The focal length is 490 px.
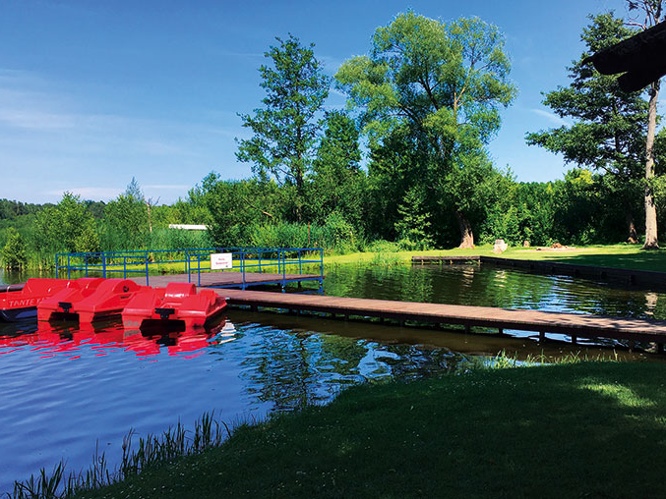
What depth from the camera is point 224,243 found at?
36.5 meters

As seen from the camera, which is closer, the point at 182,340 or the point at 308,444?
the point at 308,444

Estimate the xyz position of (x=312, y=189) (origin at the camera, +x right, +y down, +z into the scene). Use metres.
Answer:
(-1.66, -4.94, 40.30)

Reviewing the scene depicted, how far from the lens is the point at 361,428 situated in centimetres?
531

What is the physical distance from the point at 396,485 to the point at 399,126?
37.2 meters

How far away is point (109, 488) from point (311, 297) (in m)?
12.0

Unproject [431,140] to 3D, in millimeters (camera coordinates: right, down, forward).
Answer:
(7878, -8697, 39163)

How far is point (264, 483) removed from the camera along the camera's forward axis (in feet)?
13.4

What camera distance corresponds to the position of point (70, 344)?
12364 millimetres

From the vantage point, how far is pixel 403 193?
4207 centimetres

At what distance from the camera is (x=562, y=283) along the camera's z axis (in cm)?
2105

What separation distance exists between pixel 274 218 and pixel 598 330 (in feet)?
106

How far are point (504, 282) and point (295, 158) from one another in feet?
81.9

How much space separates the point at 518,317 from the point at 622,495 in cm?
858

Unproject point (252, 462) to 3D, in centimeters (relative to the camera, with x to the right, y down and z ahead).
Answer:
(-74, 197, 459)

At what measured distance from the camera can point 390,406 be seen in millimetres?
6152

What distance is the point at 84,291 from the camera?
15.7m

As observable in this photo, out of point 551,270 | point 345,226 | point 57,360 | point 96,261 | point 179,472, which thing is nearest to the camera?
point 179,472

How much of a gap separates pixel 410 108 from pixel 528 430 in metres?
37.9

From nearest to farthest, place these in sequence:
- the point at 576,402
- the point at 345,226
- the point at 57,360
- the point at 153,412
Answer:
the point at 576,402 → the point at 153,412 → the point at 57,360 → the point at 345,226

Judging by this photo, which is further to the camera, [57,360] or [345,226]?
[345,226]

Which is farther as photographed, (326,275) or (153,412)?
(326,275)

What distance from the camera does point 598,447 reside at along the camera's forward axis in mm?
4249
